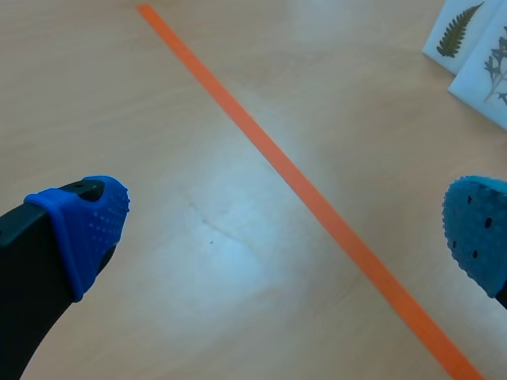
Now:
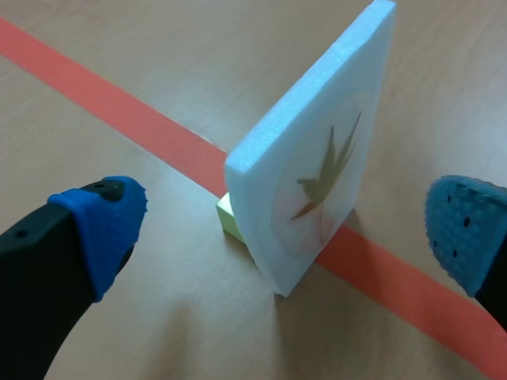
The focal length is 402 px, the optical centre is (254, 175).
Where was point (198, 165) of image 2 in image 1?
[298, 186]
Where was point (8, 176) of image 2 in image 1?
[209, 159]
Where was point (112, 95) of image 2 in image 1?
[264, 138]
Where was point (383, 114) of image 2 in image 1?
[393, 194]
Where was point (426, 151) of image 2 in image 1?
[407, 218]
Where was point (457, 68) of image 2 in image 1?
[440, 185]
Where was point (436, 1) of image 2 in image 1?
[444, 147]
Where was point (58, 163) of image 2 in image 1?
[233, 162]
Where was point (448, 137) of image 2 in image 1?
[420, 216]
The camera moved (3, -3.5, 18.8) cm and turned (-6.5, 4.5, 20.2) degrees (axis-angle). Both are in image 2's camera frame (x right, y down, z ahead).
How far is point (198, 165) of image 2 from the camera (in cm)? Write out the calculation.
Same point in image 1: (298, 186)
Lens distortion: small
Without the rotation = (298, 186) rotated by (6.5, -4.5, -20.2) degrees = (260, 131)
Parallax in x = 260 - 198 = 62 px
Pixels from centre = 260 - 254 = 6 px
Depth = (focal length * move right - pixels from centre * move ahead) / parallax = (402 * 3 - 6 * 18.8) / 62 = (1206 - 112.8) / 62 = 1093.2 / 62 = 17.6 cm
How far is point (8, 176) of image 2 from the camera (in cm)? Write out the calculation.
Same point in image 1: (209, 159)
Lens distortion: small
Without the rotation = (209, 159) rotated by (6.5, -4.5, -20.2) degrees = (166, 136)
Parallax in x = 166 - 8 = 158 px
Pixels from centre = 166 - 254 = -88 px
Depth = (focal length * move right - pixels from centre * move ahead) / parallax = (402 * 3 - (-88) * 18.8) / 158 = (1206 - (-1654.4)) / 158 = 2860.4 / 158 = 18.1 cm
